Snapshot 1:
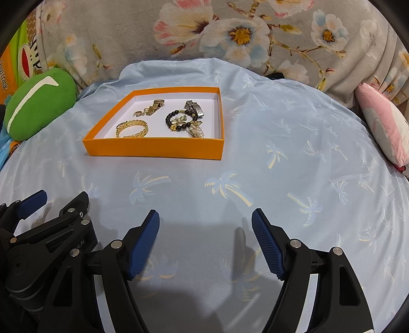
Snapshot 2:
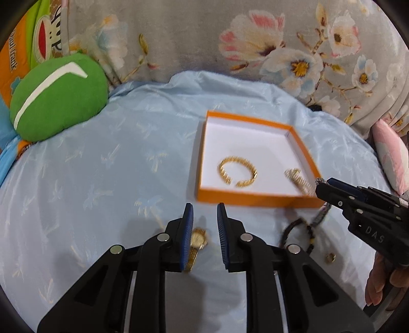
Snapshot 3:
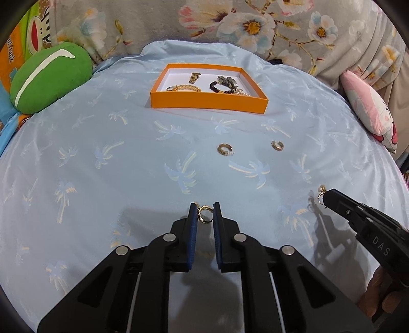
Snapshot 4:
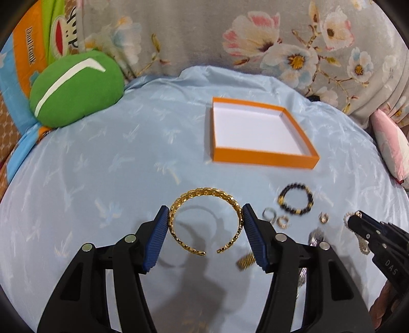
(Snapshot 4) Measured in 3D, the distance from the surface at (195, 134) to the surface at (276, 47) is 411mm.
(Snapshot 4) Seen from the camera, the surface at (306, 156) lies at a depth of 238mm.
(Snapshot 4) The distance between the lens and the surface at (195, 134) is 305mm.
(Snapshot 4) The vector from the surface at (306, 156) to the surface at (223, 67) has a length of 405mm.
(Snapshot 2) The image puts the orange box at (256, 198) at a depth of 187mm.
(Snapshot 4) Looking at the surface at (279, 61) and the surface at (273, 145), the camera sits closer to the surface at (273, 145).
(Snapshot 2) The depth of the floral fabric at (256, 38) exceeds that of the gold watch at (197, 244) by 154mm.
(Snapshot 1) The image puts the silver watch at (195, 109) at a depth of 266mm.
